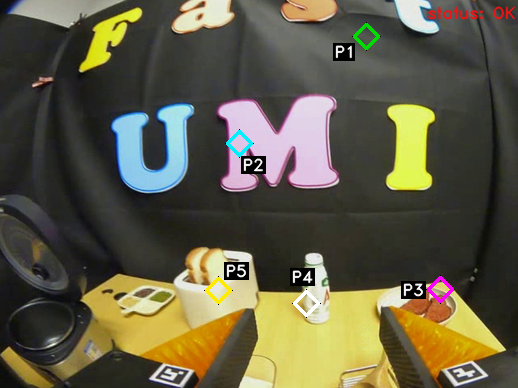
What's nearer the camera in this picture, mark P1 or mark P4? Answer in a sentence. Of the two, mark P1 and mark P4, the one nearest the camera is mark P4.
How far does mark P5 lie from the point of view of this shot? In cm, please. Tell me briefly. Measured from the camera, mark P5 is 50.4 cm away.
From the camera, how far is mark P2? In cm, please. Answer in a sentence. The distance from the camera to mark P2 comes out to 79.9 cm.
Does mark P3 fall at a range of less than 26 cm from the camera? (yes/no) no
